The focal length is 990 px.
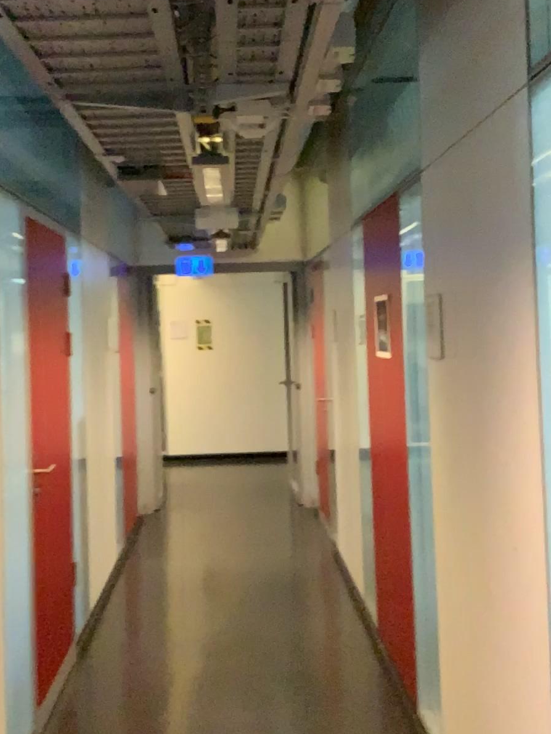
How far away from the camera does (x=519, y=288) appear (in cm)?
233

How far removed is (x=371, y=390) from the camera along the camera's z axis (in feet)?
15.3

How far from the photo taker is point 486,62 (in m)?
2.49

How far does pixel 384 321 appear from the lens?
14.1ft

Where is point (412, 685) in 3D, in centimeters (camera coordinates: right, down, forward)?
(54, 125, 402)

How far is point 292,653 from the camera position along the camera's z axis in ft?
15.9

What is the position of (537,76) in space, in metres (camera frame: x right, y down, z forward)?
(0.58, -0.64, 2.16)

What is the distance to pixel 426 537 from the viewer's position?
360 centimetres

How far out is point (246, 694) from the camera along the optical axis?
4368 mm

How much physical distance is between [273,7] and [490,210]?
777mm

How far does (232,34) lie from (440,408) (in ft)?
4.73

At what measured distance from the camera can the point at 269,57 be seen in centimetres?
256

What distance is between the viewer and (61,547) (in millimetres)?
4680

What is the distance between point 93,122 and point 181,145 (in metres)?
0.46

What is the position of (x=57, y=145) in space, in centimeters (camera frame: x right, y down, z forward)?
(-88, -89, 392)
